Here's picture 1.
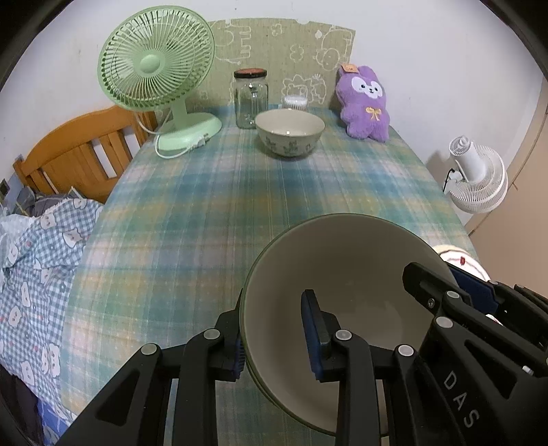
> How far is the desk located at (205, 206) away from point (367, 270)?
248mm
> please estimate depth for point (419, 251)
114mm
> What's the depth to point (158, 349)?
64mm
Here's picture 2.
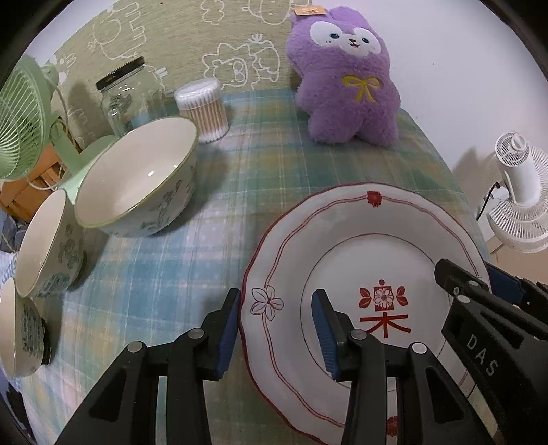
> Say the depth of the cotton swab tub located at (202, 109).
200mm
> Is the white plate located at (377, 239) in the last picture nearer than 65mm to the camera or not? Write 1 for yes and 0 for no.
0
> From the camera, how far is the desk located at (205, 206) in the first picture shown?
301mm
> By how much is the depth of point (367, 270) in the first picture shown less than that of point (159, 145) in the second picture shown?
34mm
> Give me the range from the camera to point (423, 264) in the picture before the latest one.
111mm
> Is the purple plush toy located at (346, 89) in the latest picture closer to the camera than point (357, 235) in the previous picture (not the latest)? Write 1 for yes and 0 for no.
0
